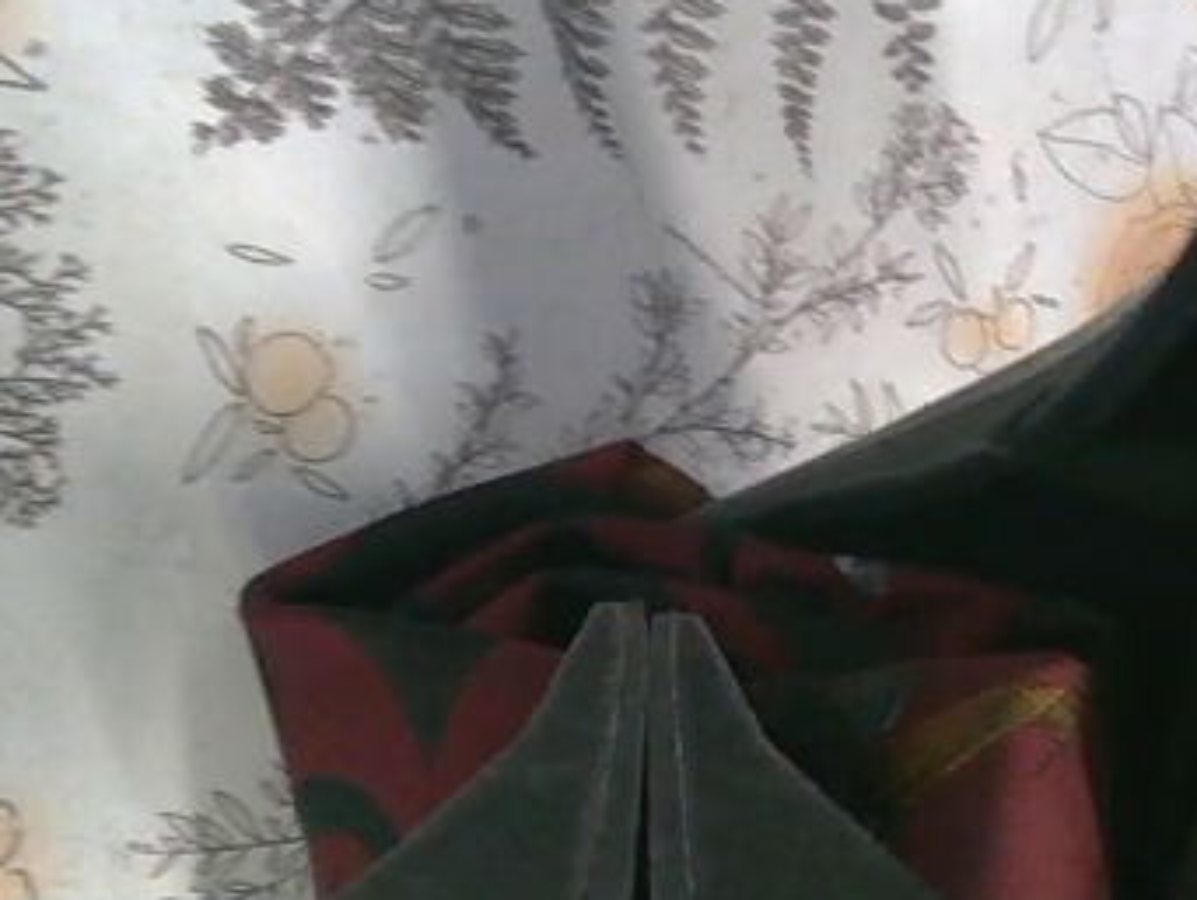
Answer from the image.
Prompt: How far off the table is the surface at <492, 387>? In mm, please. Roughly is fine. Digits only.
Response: 0

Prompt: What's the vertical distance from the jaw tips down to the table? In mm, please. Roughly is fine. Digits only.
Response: 48

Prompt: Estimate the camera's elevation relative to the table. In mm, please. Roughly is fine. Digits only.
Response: 171

